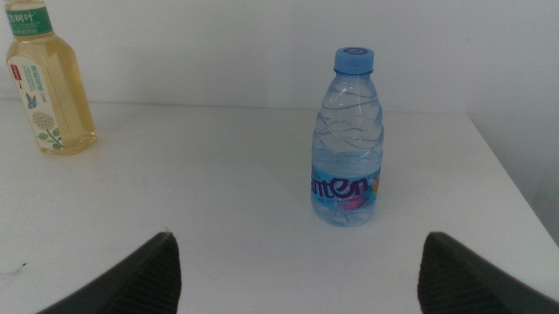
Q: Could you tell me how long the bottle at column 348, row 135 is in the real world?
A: 6.4 inches
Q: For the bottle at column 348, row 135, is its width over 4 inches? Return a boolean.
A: false
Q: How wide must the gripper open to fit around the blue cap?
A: 1.2 inches
